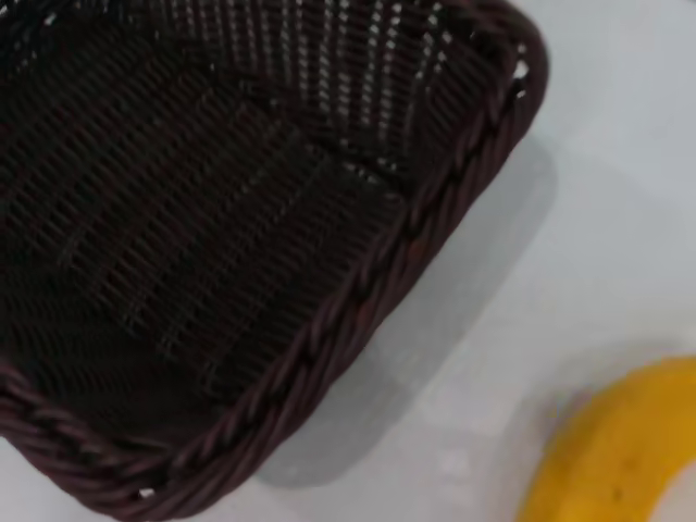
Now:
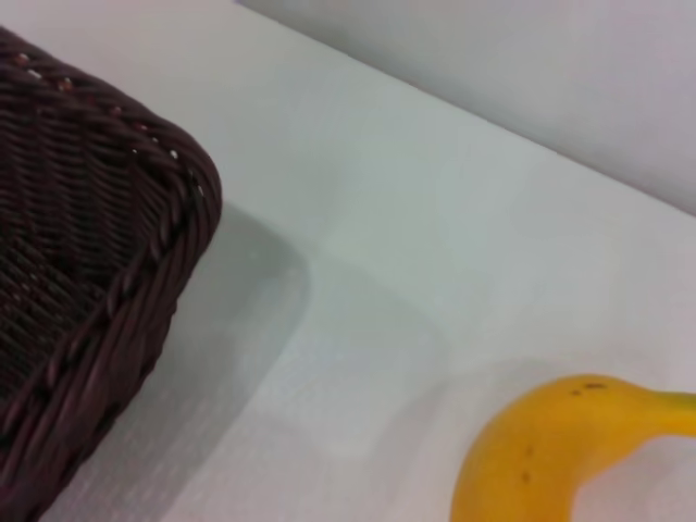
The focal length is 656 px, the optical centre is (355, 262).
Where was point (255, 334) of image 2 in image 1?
[504, 224]
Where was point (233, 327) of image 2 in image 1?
[483, 217]
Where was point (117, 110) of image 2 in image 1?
out of view
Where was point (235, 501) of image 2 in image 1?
[494, 374]
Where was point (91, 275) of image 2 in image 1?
[355, 158]
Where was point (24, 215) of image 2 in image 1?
[298, 97]
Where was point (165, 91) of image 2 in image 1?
out of view
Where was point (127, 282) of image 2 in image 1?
[469, 141]
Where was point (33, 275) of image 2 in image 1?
[301, 155]
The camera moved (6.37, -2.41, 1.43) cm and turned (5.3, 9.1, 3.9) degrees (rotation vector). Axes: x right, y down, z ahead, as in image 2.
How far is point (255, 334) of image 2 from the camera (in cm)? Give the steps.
Match in image 1: (504, 224)
Lens distortion: small
Corrected for the turn = (504, 224) rotated by (-5.3, -9.1, -3.9) degrees = (396, 279)
Parallax in x = 396 − 255 = 141 px
Pixels from centre = 396 − 355 = 41 px
Depth = (focal length × move right − pixels from centre × move ahead) ÷ parallax = (656 × 6.37 − 41 × 1.43) ÷ 141 = (4178.72 − 58.63) ÷ 141 = 4120.09 ÷ 141 = 29.2 cm
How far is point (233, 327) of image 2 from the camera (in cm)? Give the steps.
Match in image 1: (483, 217)
Lens distortion: small
Corrected for the turn = (483, 217) rotated by (-5.3, -9.1, -3.9) degrees = (376, 273)
Parallax in x = 376 − 233 = 143 px
Pixels from centre = 376 − 355 = 21 px
Depth = (focal length × move right − pixels from centre × move ahead) ÷ parallax = (656 × 6.37 − 21 × 1.43) ÷ 143 = (4178.72 − 30.03) ÷ 143 = 4148.69 ÷ 143 = 29.0 cm
